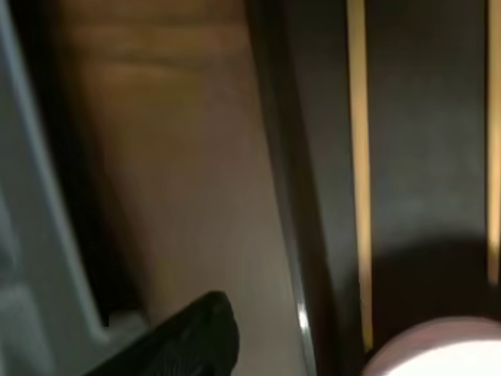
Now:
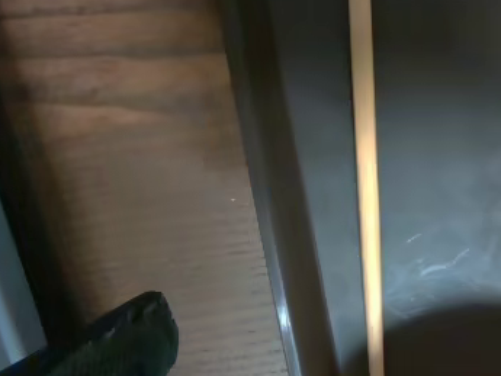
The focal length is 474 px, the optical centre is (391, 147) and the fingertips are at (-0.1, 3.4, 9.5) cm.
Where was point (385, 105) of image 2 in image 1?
[375, 73]
